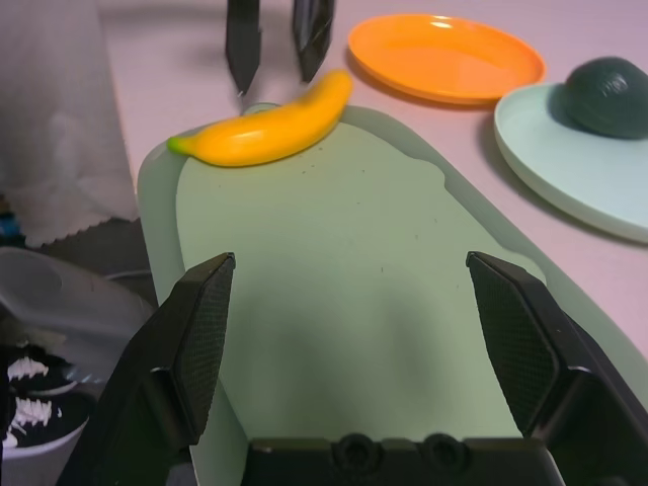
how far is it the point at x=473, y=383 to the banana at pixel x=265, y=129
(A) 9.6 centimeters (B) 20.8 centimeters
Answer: B
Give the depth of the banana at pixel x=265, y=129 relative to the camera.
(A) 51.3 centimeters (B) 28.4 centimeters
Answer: B
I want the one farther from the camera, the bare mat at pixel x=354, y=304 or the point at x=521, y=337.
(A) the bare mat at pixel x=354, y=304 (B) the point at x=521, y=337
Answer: A
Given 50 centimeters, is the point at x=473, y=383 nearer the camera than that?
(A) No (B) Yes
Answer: B
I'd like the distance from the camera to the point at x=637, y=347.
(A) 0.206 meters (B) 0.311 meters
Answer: A
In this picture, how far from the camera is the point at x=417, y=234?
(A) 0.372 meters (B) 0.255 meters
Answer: B
